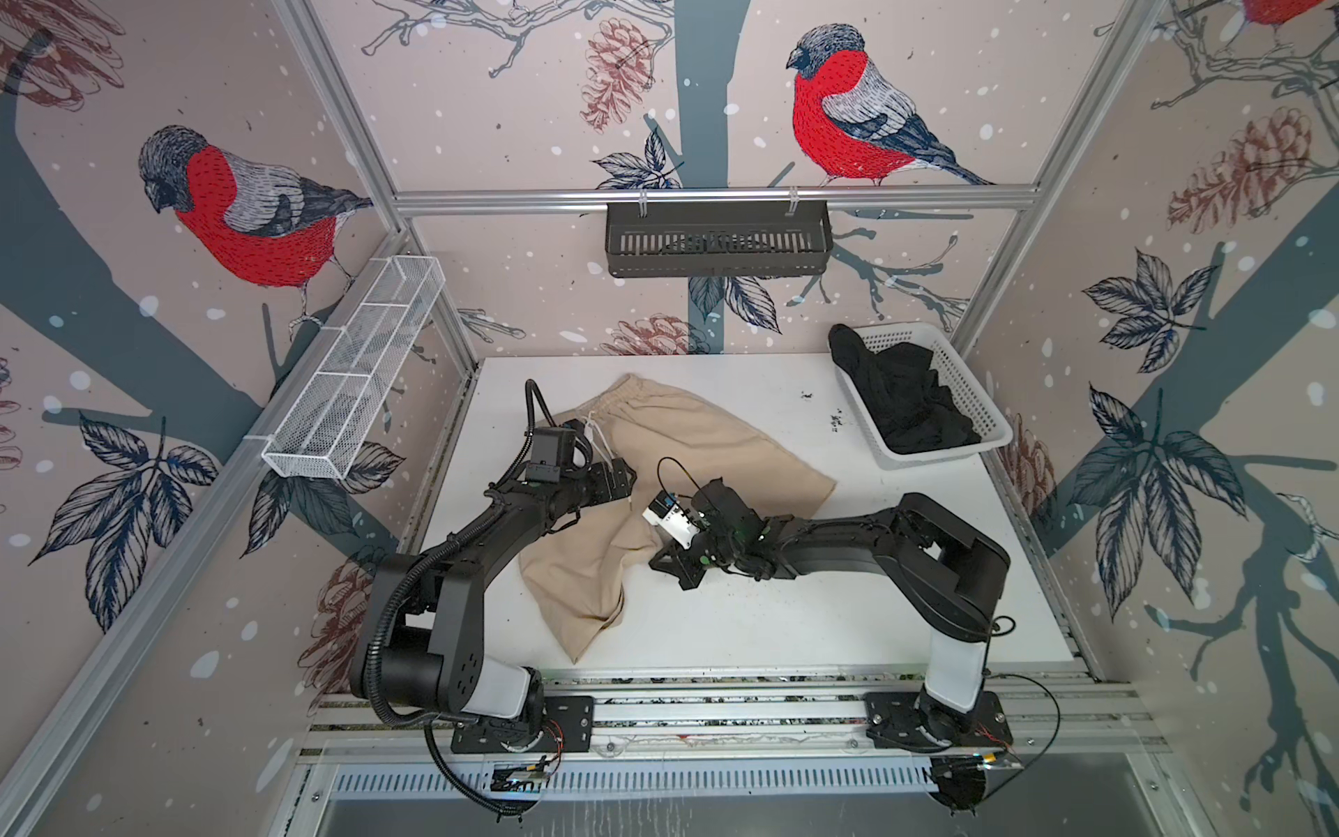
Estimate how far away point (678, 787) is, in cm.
70.1
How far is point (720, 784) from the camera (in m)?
0.70
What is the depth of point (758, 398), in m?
1.16
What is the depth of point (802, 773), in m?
0.71
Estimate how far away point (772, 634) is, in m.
0.85
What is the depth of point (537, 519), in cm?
62.7
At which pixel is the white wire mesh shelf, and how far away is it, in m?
(372, 325), 0.859 m
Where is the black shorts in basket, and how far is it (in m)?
(899, 385), 1.100 m
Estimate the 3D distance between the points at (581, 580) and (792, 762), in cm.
41.6
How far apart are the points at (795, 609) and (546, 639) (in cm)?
41.5
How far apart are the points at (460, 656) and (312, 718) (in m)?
0.54
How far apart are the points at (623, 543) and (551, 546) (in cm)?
13.2
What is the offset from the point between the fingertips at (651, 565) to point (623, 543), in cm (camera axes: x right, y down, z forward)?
-5.0, -3.3, 1.8
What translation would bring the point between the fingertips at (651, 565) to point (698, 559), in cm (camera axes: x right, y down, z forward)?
7.9, -3.6, -8.2
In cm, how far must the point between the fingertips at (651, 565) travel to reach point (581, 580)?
12.2
